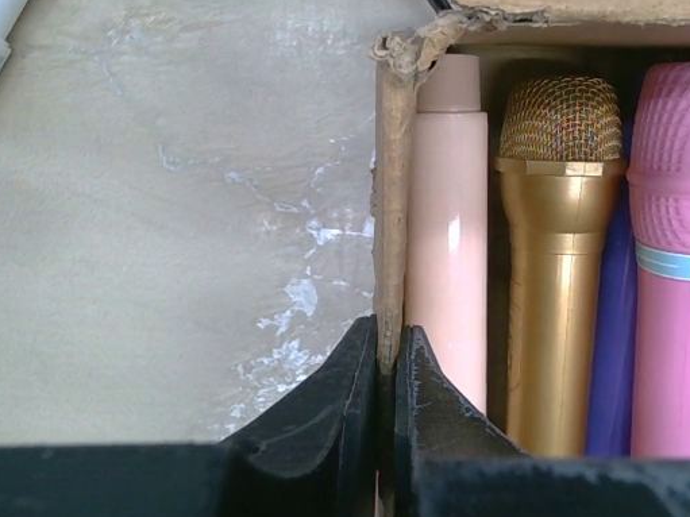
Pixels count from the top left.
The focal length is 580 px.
Depth to point (628,97), please. Report lengths in centimetres. Digits only. 19.9
From the camera, how far is point (640,181), in centimetres? Digits only. 18.4
How far does the camera sit from point (602,56), in centimetres? Digits only. 19.9
Give me the depth of point (116,257). Report lengths in centimetres. Digits only. 32.2
Can you tell me which is farther away, point (396,73) or point (137,309)? point (137,309)
Between point (396,73) and point (606,373), what's the distance, in centimetres? Digits only. 16.2
Report the depth value at point (606,373). Report lengths in centimetres. Digits only. 21.4
